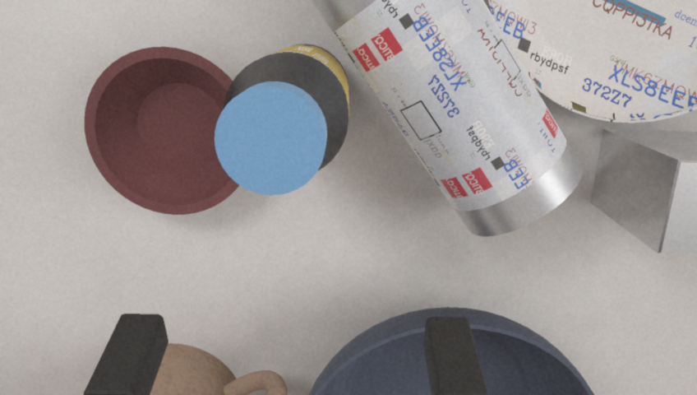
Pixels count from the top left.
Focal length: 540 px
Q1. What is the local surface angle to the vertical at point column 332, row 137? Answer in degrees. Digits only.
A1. 18

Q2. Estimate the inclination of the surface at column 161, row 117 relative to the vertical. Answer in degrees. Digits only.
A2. 90

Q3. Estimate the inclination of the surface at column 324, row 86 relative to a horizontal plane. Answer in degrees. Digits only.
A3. 72

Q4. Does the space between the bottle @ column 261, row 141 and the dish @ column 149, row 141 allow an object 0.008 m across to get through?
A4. No

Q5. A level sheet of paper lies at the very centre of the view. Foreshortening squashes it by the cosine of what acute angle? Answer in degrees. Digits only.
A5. 18

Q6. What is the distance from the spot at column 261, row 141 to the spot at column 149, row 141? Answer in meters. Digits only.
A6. 0.149

